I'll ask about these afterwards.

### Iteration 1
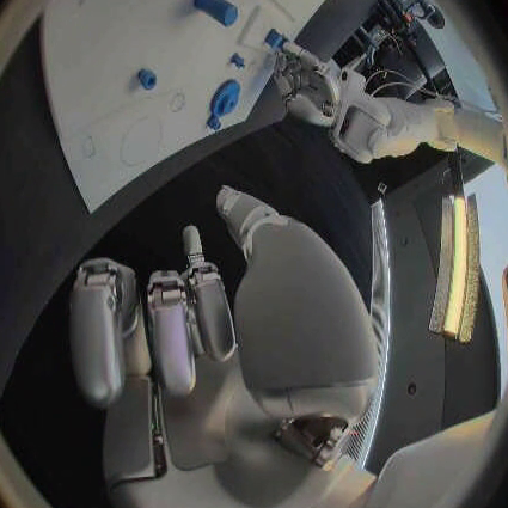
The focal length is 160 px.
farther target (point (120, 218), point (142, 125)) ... point (120, 218)
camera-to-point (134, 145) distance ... 0.14 m

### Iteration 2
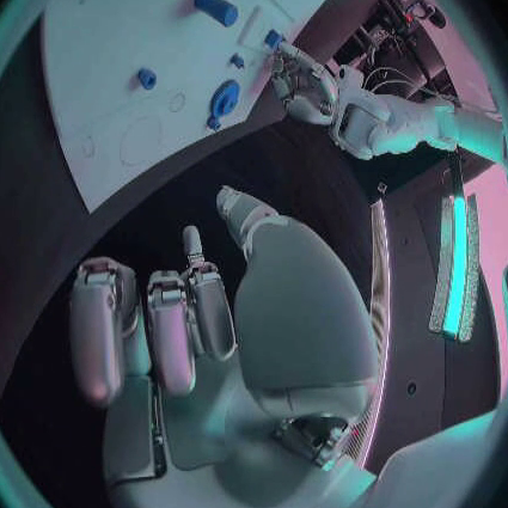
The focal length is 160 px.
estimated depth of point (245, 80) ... 0.23 m

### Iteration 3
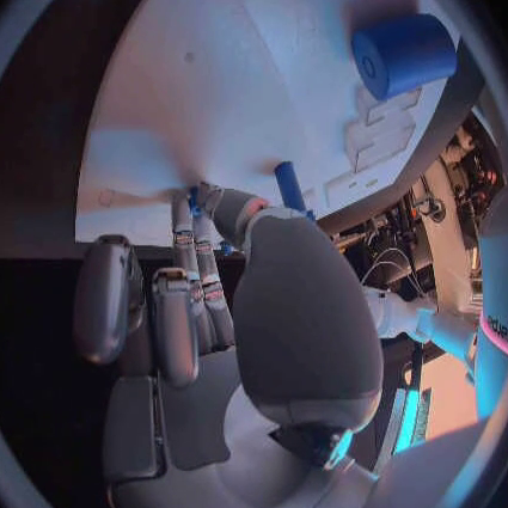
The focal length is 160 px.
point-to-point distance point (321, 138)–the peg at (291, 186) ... 0.05 m

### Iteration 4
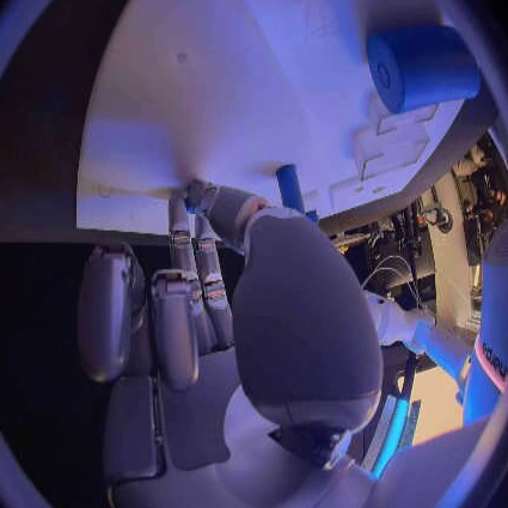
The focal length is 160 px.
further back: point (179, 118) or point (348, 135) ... point (348, 135)
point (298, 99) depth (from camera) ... 0.07 m
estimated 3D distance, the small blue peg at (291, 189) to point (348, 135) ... 0.06 m
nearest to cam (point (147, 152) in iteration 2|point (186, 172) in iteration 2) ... point (147, 152) in iteration 2
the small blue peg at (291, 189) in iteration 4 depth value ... 0.11 m
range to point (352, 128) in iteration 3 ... 0.11 m
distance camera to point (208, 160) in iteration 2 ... 0.38 m
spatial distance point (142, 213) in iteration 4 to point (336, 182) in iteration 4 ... 0.23 m
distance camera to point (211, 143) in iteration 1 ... 0.37 m
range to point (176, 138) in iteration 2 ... 0.21 m
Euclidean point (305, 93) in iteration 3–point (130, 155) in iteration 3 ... 0.11 m
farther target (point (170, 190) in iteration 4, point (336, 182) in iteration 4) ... point (336, 182) in iteration 4
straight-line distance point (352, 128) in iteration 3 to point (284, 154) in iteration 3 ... 0.07 m
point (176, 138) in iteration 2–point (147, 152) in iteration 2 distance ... 0.05 m
